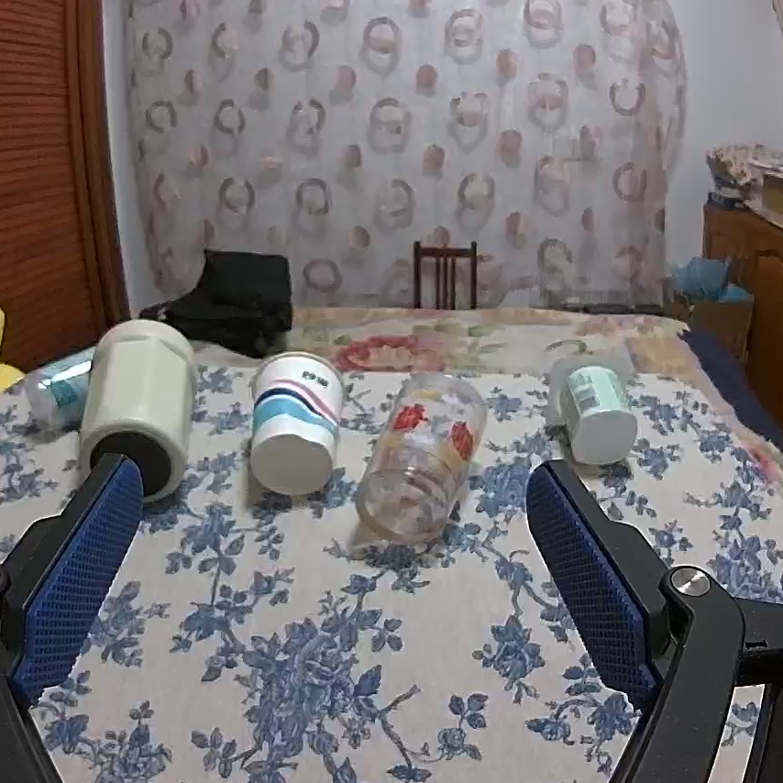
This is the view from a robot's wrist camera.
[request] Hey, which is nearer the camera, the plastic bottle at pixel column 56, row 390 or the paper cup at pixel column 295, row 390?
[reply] Looks like the paper cup.
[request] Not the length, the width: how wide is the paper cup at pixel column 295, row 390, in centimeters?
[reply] Something like 5.4 centimeters.
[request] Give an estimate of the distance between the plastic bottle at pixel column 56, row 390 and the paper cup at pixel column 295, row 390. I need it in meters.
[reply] Close to 0.209 meters.
